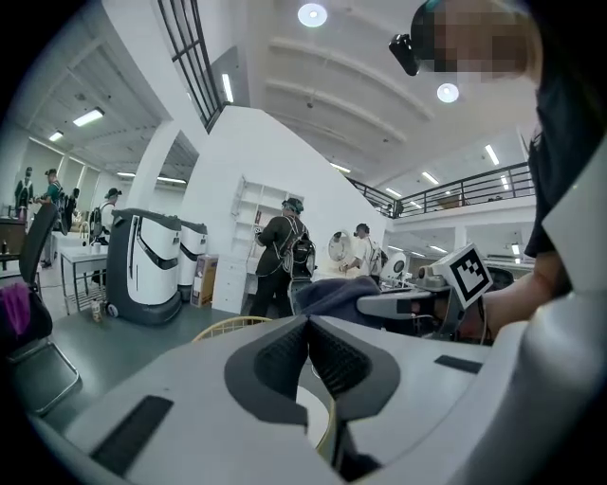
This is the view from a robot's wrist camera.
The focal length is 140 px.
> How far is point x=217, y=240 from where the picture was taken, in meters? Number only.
2.066
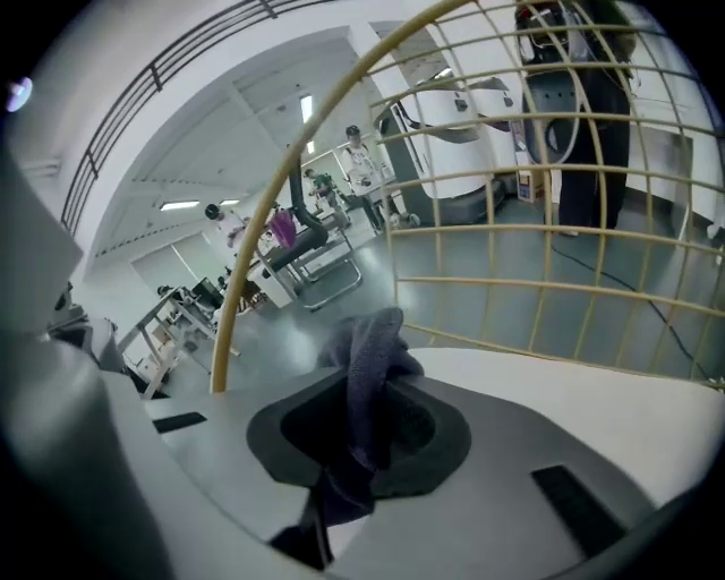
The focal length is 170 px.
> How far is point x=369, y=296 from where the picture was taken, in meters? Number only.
1.046
